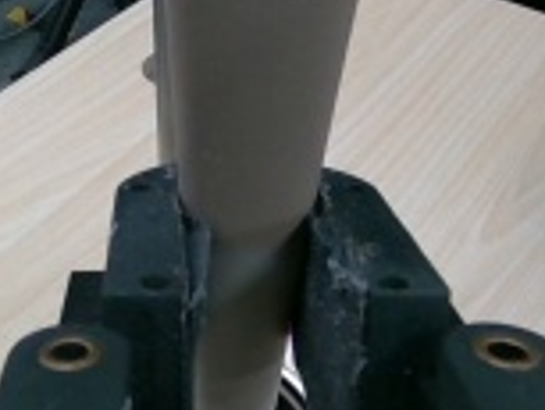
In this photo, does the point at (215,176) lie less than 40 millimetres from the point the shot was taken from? No
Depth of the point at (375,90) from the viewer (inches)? Approximately 23.2 inches
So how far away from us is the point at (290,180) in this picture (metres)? Approximately 0.089 metres
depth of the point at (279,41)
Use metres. Approximately 0.074 metres
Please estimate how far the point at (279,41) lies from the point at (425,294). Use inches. Approximately 1.1 inches
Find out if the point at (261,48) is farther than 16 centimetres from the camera No
